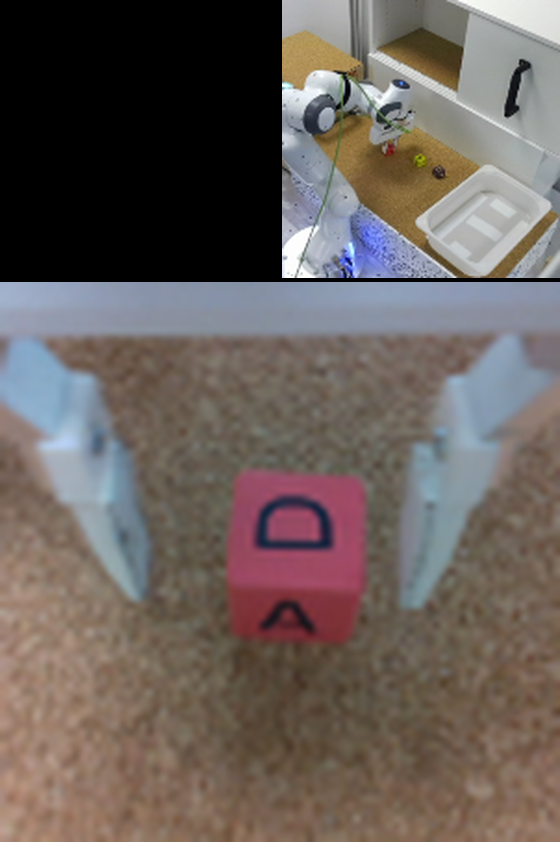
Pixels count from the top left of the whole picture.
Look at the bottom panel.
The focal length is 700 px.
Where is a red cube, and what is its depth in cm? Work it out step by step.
Pixel: (296, 559)
Opposite edges: (296, 479), (296, 639)
Apparent size = 639 − 479 = 160 px
Physical size ≈ 4.4 cm
Distance from the camera = focal length × physical size / apparent size = 700 × 4.4 / 160 = 19.3 cm
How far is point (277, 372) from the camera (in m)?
0.246
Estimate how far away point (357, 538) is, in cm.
17.8
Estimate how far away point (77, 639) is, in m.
0.201
